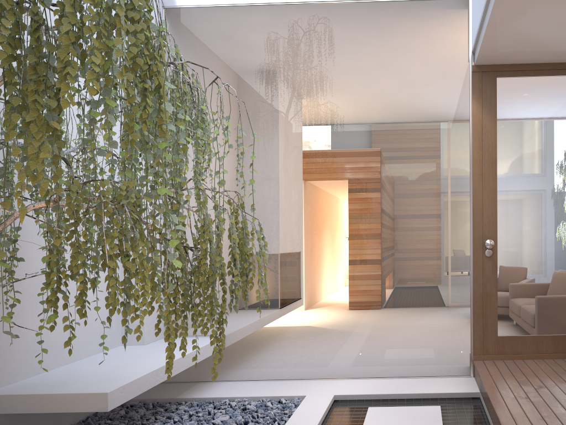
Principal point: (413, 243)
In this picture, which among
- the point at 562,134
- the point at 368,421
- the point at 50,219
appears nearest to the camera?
the point at 50,219

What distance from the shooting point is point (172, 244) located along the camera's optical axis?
4.52ft

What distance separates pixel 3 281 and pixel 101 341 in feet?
3.10

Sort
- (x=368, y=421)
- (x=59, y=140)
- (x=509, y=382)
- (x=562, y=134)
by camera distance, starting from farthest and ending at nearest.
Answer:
1. (x=562, y=134)
2. (x=509, y=382)
3. (x=368, y=421)
4. (x=59, y=140)

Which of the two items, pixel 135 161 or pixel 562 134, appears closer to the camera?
pixel 135 161

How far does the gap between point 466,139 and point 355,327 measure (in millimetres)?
1813

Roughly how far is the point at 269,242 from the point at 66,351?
5.04 ft

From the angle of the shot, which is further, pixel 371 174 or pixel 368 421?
pixel 371 174

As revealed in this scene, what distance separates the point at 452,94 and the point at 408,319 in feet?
6.26

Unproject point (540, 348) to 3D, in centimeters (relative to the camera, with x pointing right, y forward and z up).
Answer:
(107, 388, -87)

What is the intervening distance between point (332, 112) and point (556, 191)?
200cm

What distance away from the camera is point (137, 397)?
3.57 metres

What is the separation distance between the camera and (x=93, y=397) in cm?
247

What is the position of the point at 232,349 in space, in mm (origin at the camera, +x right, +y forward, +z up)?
(-1509, 3920, -889)

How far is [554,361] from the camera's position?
3.81 meters

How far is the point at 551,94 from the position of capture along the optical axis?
3.87 meters

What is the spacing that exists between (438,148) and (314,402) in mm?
2199

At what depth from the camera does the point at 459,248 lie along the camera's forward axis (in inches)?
153

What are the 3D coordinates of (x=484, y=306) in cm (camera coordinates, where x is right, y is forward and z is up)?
(60, 388, -52)

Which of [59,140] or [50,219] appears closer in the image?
[59,140]

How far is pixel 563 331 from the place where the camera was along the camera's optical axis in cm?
389

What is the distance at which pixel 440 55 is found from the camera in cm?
388

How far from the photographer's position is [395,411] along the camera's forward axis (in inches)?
123
